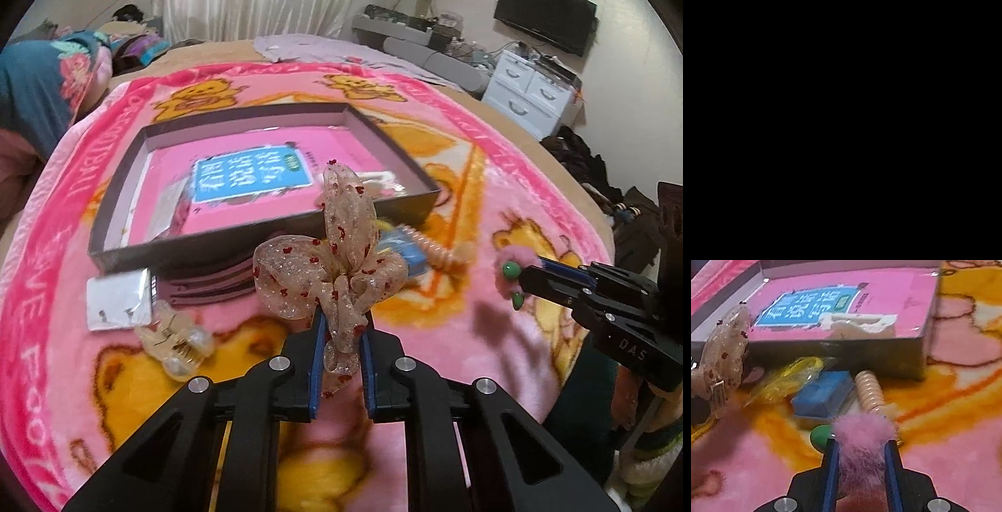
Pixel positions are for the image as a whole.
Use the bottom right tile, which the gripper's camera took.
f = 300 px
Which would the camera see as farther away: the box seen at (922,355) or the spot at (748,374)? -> spot at (748,374)
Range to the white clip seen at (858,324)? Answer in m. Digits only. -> 0.260
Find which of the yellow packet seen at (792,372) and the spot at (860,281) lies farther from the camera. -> spot at (860,281)
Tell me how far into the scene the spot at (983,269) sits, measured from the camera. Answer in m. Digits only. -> 0.344
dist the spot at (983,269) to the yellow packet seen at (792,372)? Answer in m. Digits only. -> 0.293
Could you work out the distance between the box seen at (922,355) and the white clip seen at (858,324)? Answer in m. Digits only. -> 0.074
